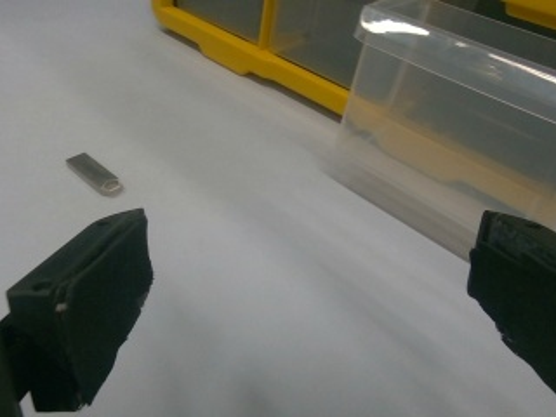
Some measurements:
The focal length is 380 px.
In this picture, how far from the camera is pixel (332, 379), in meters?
0.147

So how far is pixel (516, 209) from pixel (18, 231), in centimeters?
22.9

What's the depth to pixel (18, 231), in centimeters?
17.3

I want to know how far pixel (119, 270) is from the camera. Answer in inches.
2.7

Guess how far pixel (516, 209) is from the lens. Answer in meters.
0.171

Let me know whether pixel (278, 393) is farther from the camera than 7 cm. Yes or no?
yes

